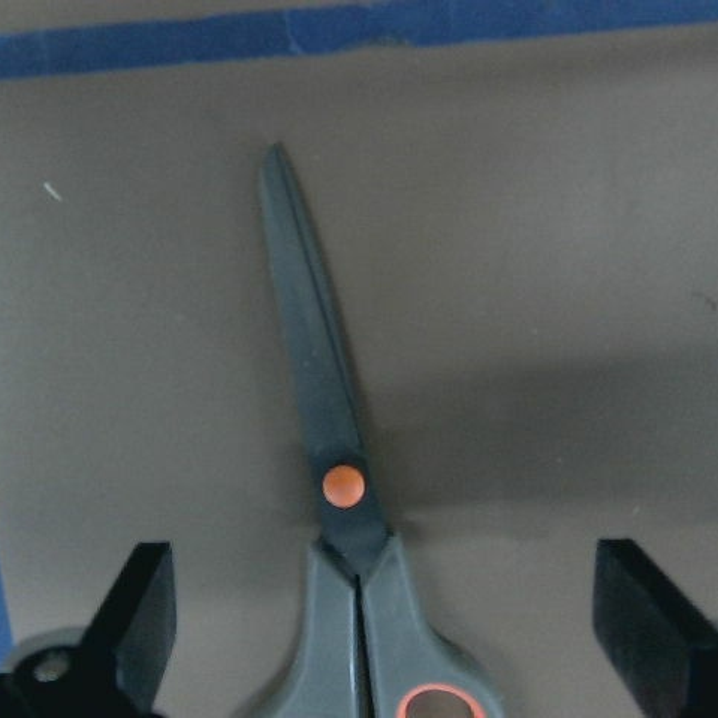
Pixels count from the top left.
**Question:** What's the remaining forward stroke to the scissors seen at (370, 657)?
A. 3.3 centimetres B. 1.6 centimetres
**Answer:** B.

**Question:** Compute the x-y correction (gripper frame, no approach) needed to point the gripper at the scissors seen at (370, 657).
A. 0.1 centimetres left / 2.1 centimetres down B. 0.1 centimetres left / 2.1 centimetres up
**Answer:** A.

